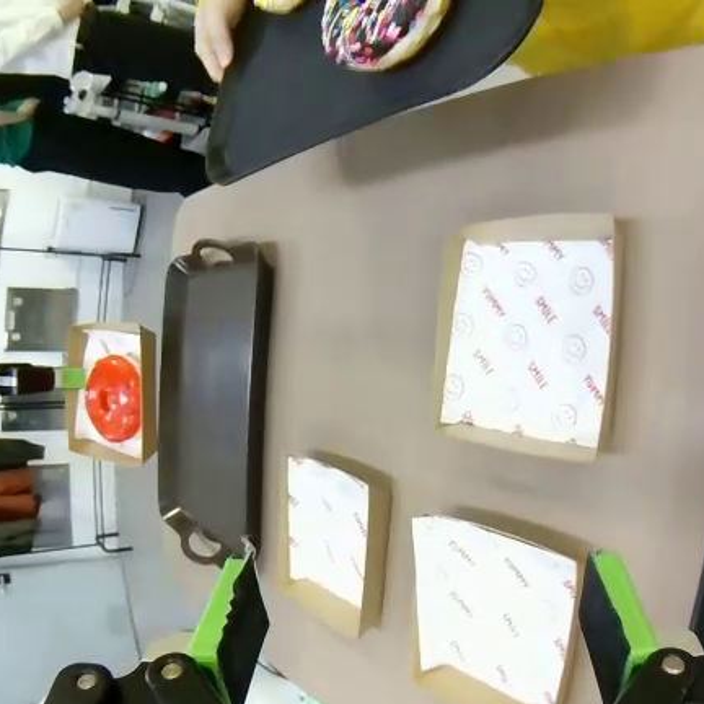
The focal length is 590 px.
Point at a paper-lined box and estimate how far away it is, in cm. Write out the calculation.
Pixel: (339, 501)
Edges: (326, 622), (341, 458)
Apparent size = √((341 − 326)² + (622 − 458)²) = 165 px
Real size ≈ 15.6 cm
Distance = focal length × real size / apparent size = 590 × 15.6 / 165 = 55.8 cm
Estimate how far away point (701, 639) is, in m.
0.279
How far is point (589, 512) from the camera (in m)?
0.361
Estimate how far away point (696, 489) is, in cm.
30.9
